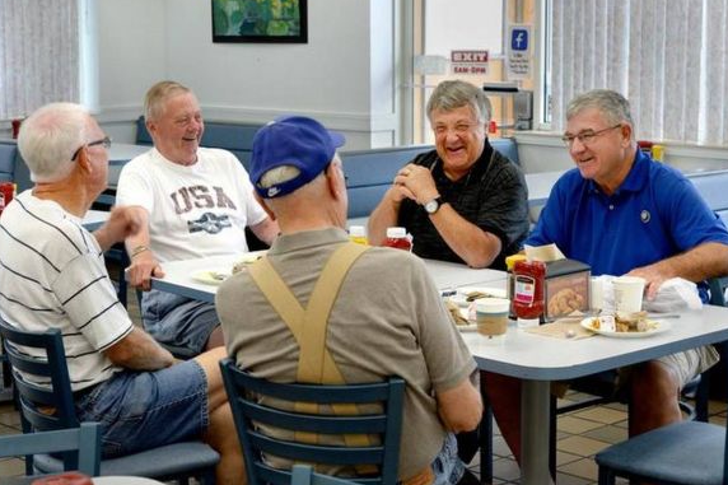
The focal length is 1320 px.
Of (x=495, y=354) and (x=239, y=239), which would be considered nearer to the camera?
(x=495, y=354)

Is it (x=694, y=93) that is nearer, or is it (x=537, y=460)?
(x=537, y=460)

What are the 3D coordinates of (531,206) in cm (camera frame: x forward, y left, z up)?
(671, -85, 18)

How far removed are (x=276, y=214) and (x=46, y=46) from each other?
7.29 meters

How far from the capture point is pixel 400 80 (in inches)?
356

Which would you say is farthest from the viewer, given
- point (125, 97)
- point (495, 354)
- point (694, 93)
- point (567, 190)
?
point (125, 97)

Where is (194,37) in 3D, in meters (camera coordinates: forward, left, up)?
(10.13, 1.31, 1.58)

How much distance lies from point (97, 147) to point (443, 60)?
5378 millimetres

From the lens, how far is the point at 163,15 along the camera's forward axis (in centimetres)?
1032

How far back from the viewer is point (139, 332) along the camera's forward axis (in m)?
3.45

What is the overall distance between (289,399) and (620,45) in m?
5.33

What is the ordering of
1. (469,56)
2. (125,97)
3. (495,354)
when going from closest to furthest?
(495,354) < (469,56) < (125,97)

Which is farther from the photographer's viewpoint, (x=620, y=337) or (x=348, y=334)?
(x=620, y=337)

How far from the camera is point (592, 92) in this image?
4168mm

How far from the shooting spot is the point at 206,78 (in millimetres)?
10090

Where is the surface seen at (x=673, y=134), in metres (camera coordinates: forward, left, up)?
(7.37, -1.74, 0.61)

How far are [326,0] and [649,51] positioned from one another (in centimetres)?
256

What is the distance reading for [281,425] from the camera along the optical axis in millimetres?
2759

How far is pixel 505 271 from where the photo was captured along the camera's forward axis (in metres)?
4.35

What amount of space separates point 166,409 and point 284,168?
3.21 ft

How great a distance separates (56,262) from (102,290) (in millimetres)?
135

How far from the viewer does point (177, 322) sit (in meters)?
4.53

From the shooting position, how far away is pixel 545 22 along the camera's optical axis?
813cm
